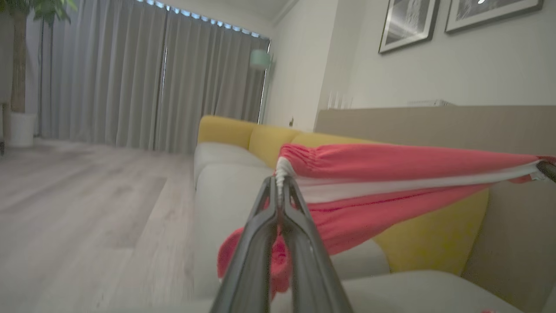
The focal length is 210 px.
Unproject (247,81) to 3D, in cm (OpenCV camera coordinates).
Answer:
(-48.6, -137.2, 341.6)

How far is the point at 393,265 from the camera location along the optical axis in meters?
0.700

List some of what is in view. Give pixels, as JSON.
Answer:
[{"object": "garment", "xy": [390, 174]}]

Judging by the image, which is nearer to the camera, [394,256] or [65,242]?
[394,256]

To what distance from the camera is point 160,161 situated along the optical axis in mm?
2544

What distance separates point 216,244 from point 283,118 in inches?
86.36

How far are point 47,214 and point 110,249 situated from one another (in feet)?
1.704

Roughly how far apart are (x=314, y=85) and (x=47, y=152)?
279.3 centimetres

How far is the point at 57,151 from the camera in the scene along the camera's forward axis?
2190 mm

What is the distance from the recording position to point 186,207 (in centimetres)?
148.9

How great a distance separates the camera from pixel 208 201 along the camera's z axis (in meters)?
0.868

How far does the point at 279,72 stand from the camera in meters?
2.854

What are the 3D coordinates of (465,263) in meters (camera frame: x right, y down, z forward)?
(0.687, 0.356, 0.747)

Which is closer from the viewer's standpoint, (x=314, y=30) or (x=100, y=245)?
(x=100, y=245)

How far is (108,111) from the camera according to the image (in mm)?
2860

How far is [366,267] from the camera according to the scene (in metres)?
0.624

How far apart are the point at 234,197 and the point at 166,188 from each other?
3.893 ft

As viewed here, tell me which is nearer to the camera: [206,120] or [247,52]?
[206,120]
